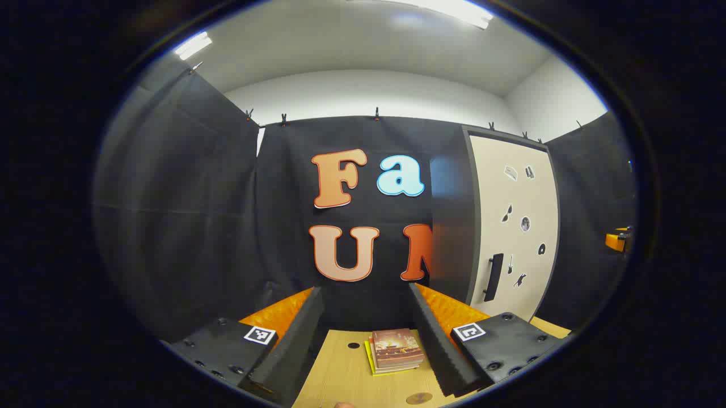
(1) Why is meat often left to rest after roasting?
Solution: Resting lets the juices redistribute so the meat stays moist when cut.
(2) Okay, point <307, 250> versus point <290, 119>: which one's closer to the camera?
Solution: point <307, 250>
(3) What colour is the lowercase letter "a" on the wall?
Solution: The lowercase "a" is light blue with a white edge.
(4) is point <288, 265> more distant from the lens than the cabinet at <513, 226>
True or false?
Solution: true
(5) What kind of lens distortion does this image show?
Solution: Wide-angle fisheye distortion
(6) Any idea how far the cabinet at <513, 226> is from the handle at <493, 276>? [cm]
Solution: 14.8 cm
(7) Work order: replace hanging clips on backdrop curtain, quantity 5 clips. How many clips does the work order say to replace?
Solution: The work order says to replace 5 clips.
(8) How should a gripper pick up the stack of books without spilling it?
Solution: Grip firmly, keep it level
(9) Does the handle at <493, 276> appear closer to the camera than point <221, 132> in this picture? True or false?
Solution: true
